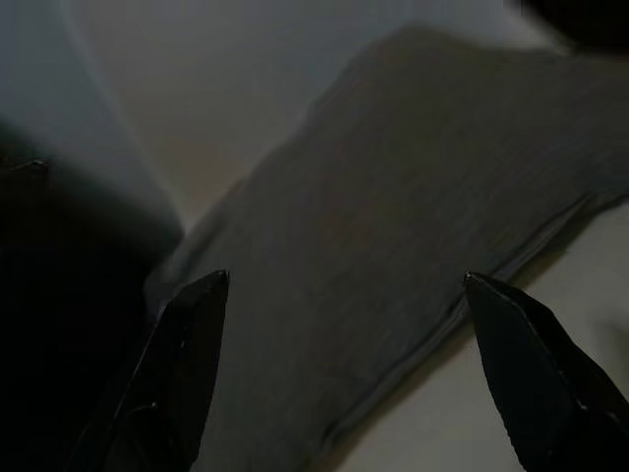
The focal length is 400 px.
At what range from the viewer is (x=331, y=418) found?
193 millimetres

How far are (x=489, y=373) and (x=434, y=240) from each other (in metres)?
0.10

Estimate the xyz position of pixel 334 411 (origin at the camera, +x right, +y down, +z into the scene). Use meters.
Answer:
(0.009, 0.087, 0.194)

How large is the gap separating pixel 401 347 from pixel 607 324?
8.2 centimetres

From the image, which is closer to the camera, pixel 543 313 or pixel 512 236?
pixel 543 313

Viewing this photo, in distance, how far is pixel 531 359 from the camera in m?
0.08

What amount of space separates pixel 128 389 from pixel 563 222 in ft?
0.59

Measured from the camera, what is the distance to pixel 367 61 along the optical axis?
1.115 ft

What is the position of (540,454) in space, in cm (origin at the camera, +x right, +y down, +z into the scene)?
(4.4, 4.4, 7.8)

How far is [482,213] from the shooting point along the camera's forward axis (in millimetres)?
189

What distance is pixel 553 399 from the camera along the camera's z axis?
7.4 centimetres

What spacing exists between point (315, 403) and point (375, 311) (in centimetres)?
5.5

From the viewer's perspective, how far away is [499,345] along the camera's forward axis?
3.71 inches

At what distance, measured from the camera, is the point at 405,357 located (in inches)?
7.30

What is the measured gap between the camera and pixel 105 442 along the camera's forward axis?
61 millimetres

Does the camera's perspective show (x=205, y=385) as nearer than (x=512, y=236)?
Yes

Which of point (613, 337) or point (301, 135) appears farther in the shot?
point (301, 135)
